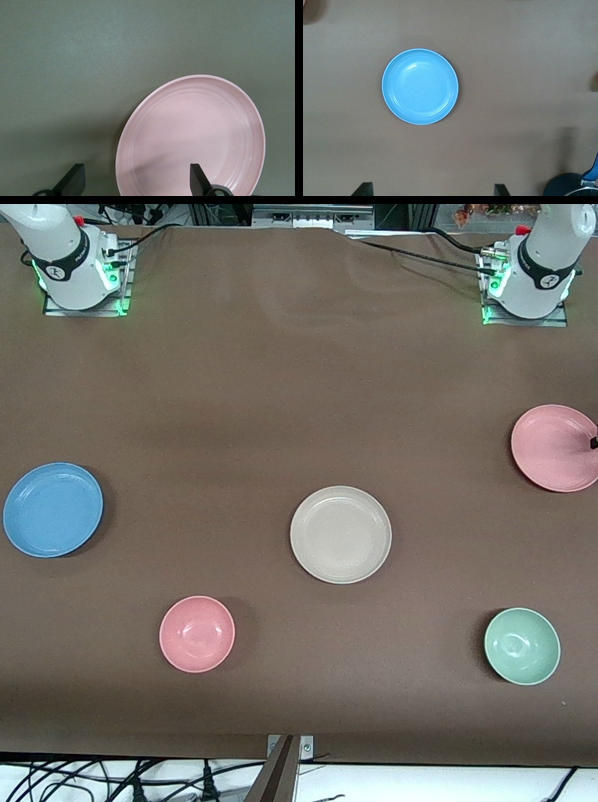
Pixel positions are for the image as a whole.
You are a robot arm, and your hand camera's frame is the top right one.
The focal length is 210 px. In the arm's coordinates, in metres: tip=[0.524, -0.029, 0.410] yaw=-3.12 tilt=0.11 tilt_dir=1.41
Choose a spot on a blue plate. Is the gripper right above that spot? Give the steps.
Blue plate: pixel (420, 86)
Where the gripper would land: (446, 102)
Offset right in the picture ≈ -0.069 m
Offset up in the picture ≈ 0.044 m
Picture right, in the arm's axes = (cos(yaw), sin(yaw)) = (cos(-3.12), sin(-3.12)) = (-1.000, -0.022)
Picture up, in the arm's axes = (-sin(yaw), cos(yaw)) = (0.022, -1.000)
Move = offset right * picture right + offset up * picture up = -0.069 * (-1.000, -0.022) + 0.044 * (0.022, -1.000) = (0.070, -0.042) m
New position = tip + move = (0.524, -0.029) + (0.070, -0.042) = (0.594, -0.071) m
Length of the move = sqrt(0.070^2 + (-0.042)^2) = 0.082 m
Lined up (within 0.02 m)? 0.082 >= 0.02, so no
